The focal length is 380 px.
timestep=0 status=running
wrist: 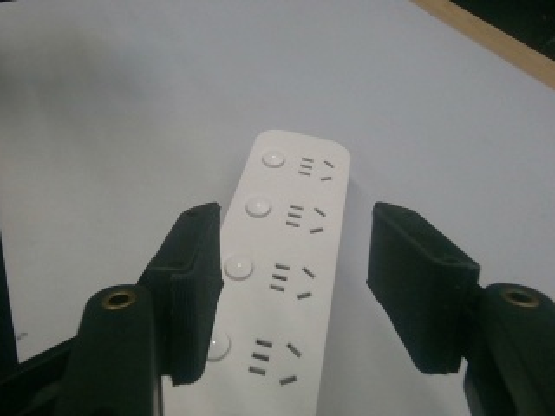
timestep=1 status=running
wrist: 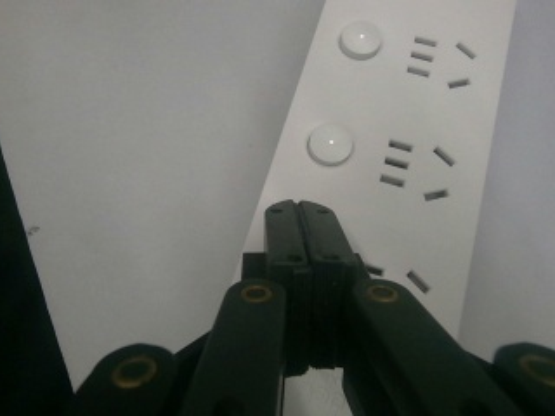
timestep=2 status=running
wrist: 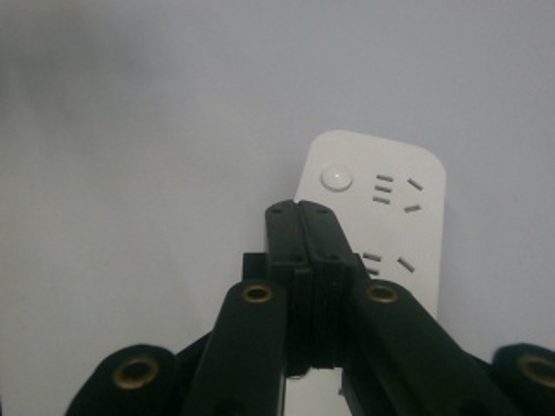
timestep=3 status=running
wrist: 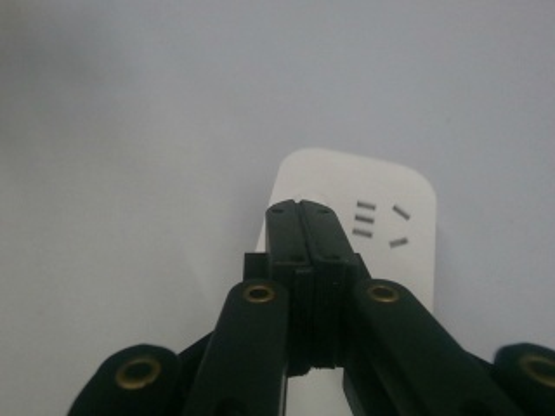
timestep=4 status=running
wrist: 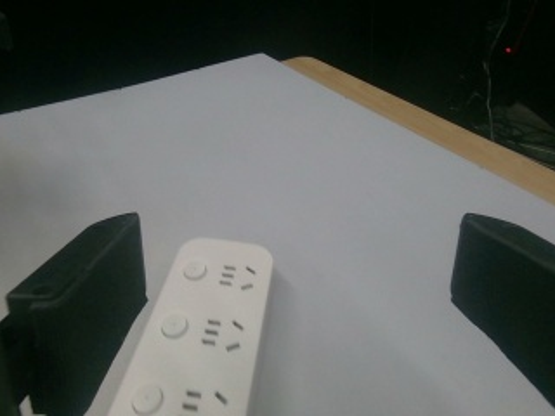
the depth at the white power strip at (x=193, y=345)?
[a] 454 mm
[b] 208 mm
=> b
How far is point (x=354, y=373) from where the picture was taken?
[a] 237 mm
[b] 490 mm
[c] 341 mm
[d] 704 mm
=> a
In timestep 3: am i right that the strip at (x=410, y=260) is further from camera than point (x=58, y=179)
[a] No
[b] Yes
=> a
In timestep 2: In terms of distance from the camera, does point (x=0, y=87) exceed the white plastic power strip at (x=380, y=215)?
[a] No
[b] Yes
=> b
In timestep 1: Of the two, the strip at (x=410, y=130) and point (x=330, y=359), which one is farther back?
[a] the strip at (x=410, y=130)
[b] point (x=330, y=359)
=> a
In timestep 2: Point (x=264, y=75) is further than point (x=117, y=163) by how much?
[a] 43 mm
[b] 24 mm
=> a
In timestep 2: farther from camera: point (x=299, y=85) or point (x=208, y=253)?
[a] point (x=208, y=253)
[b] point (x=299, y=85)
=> b
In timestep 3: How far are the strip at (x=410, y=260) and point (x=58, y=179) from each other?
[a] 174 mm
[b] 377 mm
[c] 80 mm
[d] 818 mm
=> a
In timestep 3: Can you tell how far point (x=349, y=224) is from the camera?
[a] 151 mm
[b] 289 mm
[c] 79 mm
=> a
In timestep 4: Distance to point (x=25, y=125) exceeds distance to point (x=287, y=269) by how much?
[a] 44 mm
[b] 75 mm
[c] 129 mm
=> c
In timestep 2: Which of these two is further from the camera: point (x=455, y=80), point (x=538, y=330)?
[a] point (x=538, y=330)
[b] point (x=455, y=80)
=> b
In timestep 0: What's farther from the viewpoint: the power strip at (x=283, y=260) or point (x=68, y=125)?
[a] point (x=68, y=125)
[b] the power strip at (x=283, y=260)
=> a
